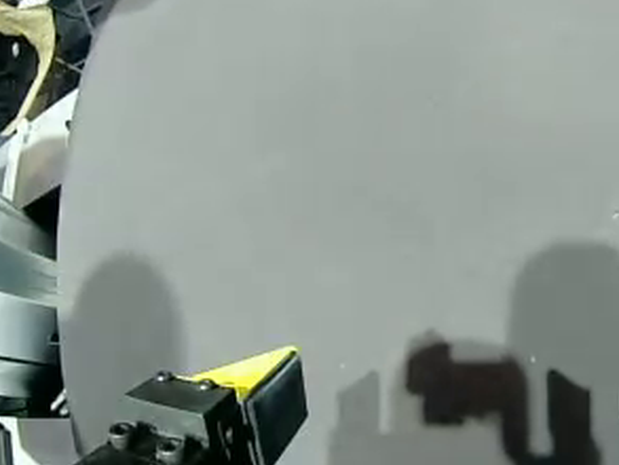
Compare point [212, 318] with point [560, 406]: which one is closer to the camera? point [560, 406]
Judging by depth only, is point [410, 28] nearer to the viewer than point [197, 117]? Yep.
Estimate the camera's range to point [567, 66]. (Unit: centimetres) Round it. 22
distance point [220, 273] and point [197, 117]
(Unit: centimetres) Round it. 12
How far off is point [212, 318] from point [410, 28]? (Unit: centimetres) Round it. 23
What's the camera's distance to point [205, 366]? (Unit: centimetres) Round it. 27
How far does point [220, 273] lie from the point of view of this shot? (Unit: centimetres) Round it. 28
